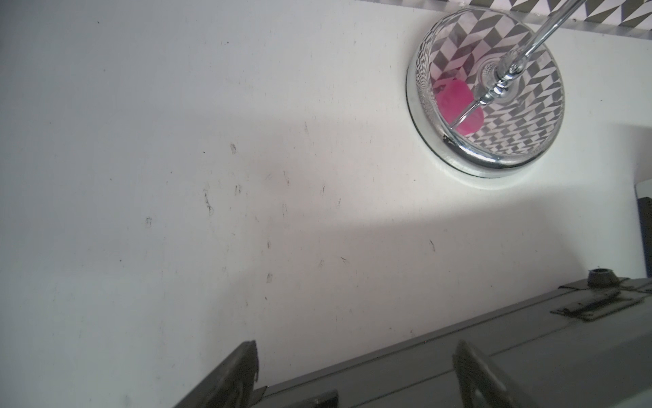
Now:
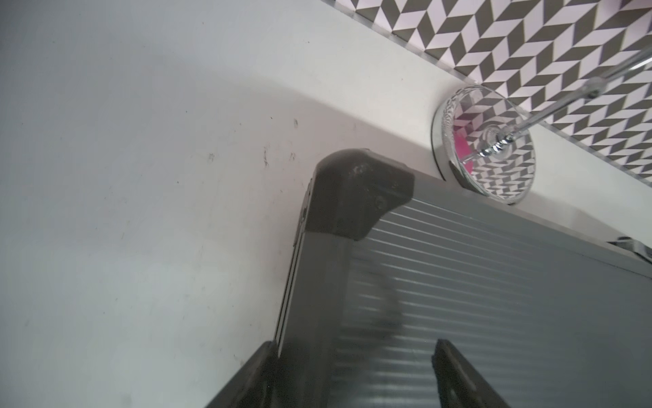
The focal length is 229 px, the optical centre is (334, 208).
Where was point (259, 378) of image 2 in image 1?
on the gripper
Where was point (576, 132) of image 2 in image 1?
[626, 17]
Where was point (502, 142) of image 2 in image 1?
[506, 78]
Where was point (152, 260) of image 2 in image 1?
[114, 351]
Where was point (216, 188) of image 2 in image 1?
[160, 254]
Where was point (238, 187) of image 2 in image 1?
[184, 245]
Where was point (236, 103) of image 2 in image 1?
[161, 151]
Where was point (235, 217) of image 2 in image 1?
[188, 279]
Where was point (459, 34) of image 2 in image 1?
out of view
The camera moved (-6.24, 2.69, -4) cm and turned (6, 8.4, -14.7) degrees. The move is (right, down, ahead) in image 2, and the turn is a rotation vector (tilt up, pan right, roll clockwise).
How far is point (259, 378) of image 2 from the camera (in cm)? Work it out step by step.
Match in image 1: it moves with the camera, so can't triangulate
Estimated depth ≈ 7.2 cm
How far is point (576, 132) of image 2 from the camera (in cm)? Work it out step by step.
Match in image 1: (626, 17)
Lens distortion: small, but non-square pixels can throw off triangulation
Estimated depth ≈ 38.2 cm
